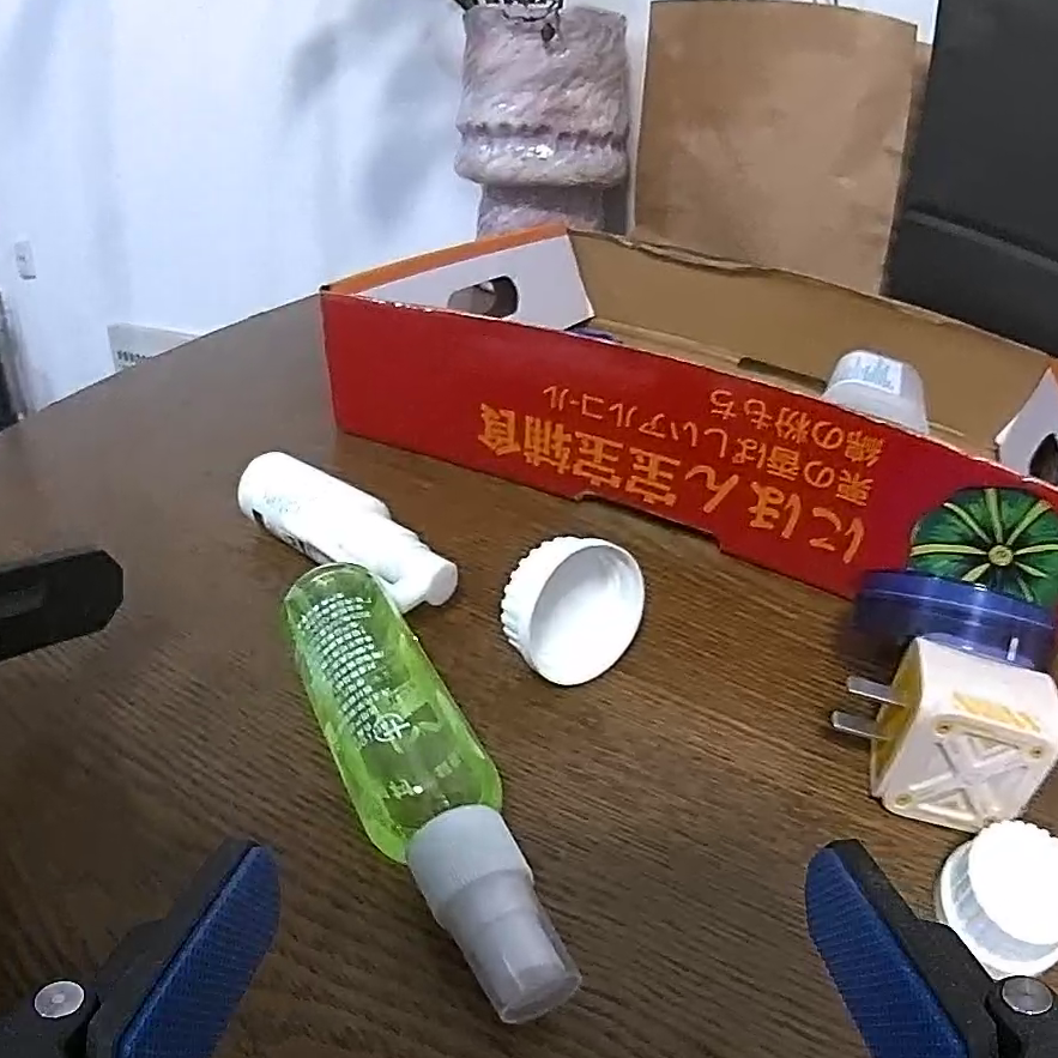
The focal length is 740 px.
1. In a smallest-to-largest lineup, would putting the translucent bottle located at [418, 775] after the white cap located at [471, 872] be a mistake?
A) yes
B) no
B)
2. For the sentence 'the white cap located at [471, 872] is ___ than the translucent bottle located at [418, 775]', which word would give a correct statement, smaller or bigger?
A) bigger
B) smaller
B)
